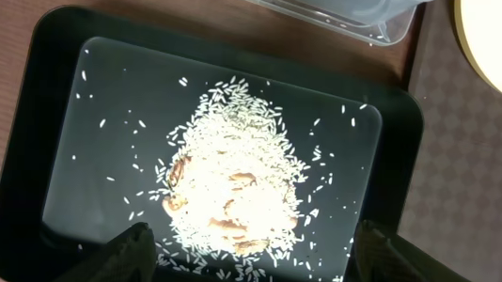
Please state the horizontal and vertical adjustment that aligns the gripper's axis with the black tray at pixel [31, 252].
16.4 cm left, 10.9 cm down.

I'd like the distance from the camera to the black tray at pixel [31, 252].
22.5 cm.

